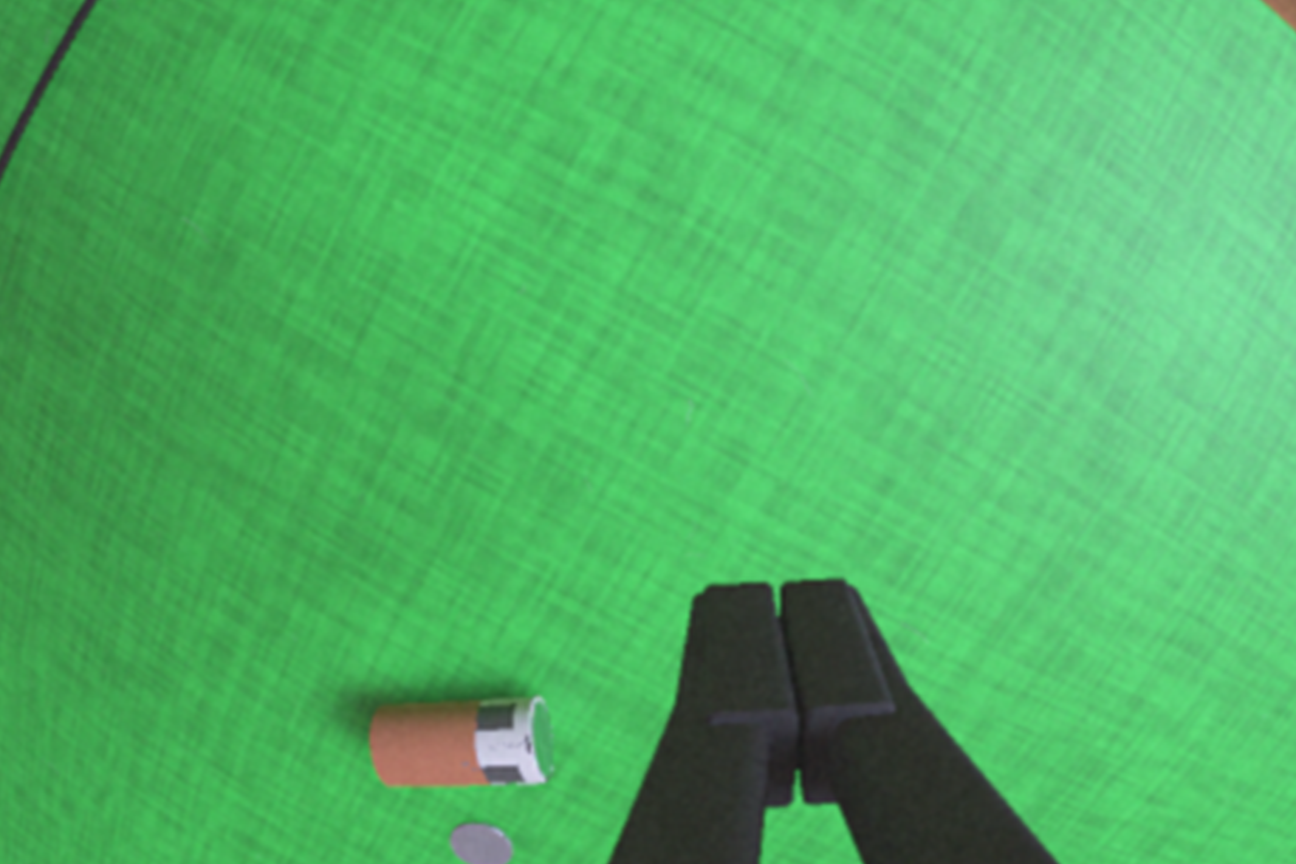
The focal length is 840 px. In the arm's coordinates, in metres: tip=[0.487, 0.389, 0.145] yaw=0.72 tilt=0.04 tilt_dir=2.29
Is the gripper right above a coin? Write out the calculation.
Coin: at (481, 845)
Spot straight below the gripper: (741, 446)
Error right in the image: about -0.089 m
Error up in the image: about -0.140 m
Image right, in the arm's axes = (cos(yaw), sin(yaw)) = (cos(0.72), sin(0.72)) = (0.752, 0.659)
Image up, in the arm's axes = (-sin(yaw), cos(yaw)) = (-0.659, 0.752)
Move = error right * image right + error up * image up = -0.089 * (0.752, 0.659) + (-0.140) * (-0.659, 0.752) = (0.025, -0.164) m
Goal = tip + move = (0.487, 0.389) + (0.025, -0.164) = (0.512, 0.225) m
Distance to move = sqrt(0.025^2 + (-0.164)^2) = 0.166 m
Lined up (within 0.02 m)? 0.166 >= 0.02, so no
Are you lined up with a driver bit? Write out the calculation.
Driver bit: at (38, 94)
Spot straight below the gripper: (741, 446)
Error right in the image: about -0.220 m
Error up in the image: about 0.117 m
Image right, in the arm's axes = (cos(yaw), sin(yaw)) = (cos(0.72), sin(0.72)) = (0.752, 0.659)
Image up, in the arm's axes = (-sin(yaw), cos(yaw)) = (-0.659, 0.752)
Move = error right * image right + error up * image up = -0.220 * (0.752, 0.659) + 0.117 * (-0.659, 0.752) = (-0.243, -0.057) m
Goal = tip + move = (0.487, 0.389) + (-0.243, -0.057) = (0.244, 0.332) m
Distance to move = sqrt((-0.243)^2 + (-0.057)^2) = 0.250 m
Lined up (within 0.02 m)? 0.250 >= 0.02, so no
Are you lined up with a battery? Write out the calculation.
Battery: at (461, 744)
Spot straight below the gripper: (741, 446)
Error right in the image: about -0.081 m
Error up in the image: about -0.080 m
Image right, in the arm's axes = (cos(yaw), sin(yaw)) = (cos(0.72), sin(0.72)) = (0.752, 0.659)
Image up, in the arm's axes = (-sin(yaw), cos(yaw)) = (-0.659, 0.752)
Move = error right * image right + error up * image up = -0.081 * (0.752, 0.659) + (-0.080) * (-0.659, 0.752) = (-0.008, -0.114) m
Goal = tip + move = (0.487, 0.389) + (-0.008, -0.114) = (0.479, 0.275) m
Distance to move = sqrt((-0.008)^2 + (-0.114)^2) = 0.114 m
Lined up (within 0.02 m)? 0.114 >= 0.02, so no
